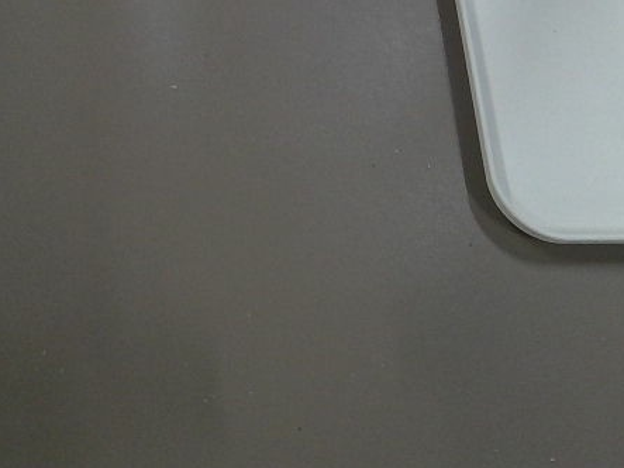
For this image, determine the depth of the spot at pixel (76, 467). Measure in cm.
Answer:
25
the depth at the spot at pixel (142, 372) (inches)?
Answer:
10
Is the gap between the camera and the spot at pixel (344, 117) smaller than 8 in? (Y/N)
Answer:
N
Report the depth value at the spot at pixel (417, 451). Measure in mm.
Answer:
270
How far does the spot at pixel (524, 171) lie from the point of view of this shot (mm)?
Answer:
330
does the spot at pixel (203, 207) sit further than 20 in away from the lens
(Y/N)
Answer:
N
